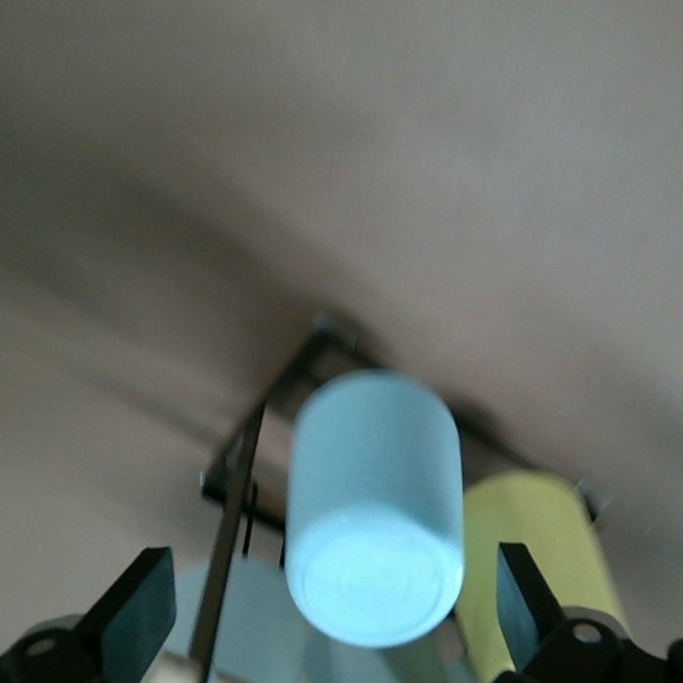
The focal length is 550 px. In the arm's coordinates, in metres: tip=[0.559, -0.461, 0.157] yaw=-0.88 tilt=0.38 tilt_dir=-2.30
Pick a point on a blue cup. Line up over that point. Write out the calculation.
Blue cup: at (377, 512)
Spot straight below the gripper: (337, 526)
Offset right in the image ≈ 0.013 m
Offset up in the image ≈ 0.006 m
Image right, in the arm's axes = (cos(yaw), sin(yaw)) = (cos(-0.88), sin(-0.88)) = (0.637, -0.771)
Image up, in the arm's axes = (-sin(yaw), cos(yaw)) = (0.771, 0.637)
Move = offset right · image right + offset up · image up = 0.013 · (0.637, -0.771) + 0.006 · (0.771, 0.637) = (0.013, -0.006) m
Goal = tip + move = (0.559, -0.461) + (0.013, -0.006) = (0.572, -0.467) m
Length of the move = √(0.013² + (-0.006)²) = 0.014 m
Lined up already (within 0.02 m)? 0.014 < 0.02, so yes
